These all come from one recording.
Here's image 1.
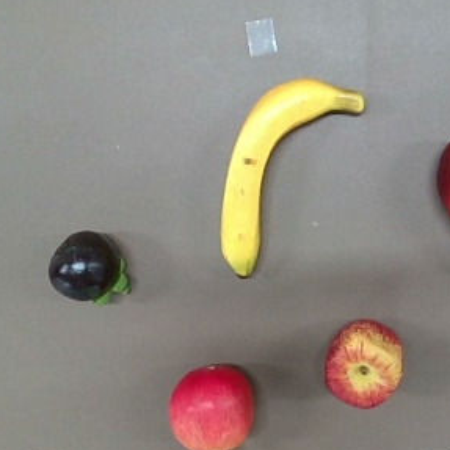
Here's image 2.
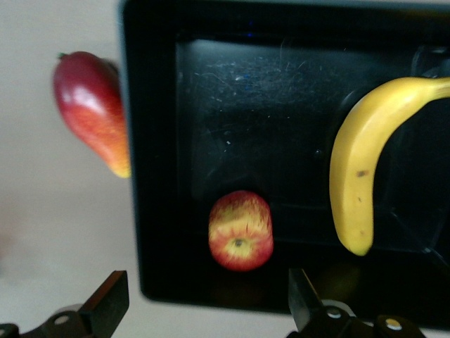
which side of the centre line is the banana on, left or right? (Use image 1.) Right.
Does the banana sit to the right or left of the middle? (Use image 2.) Right.
